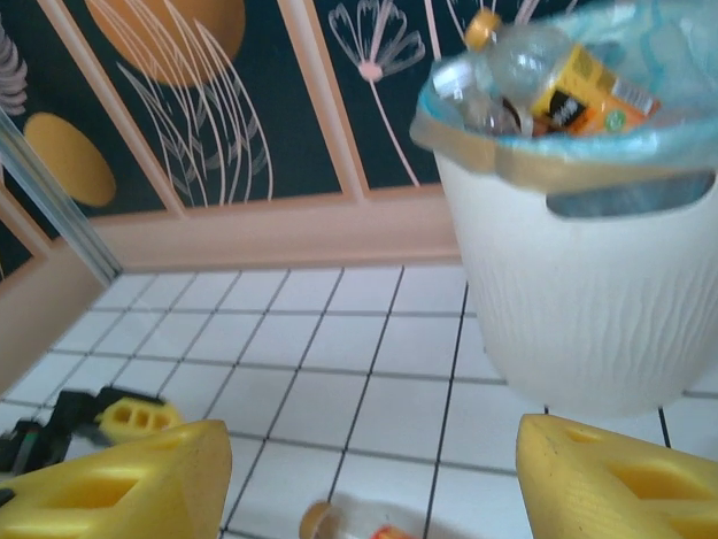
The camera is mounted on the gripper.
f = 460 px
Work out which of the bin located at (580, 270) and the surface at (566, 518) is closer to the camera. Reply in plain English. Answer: The surface at (566, 518) is nearer.
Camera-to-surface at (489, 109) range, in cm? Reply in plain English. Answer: Somewhere near 37.9 centimeters.
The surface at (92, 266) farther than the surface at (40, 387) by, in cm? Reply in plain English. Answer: Roughly 22.7 centimeters.
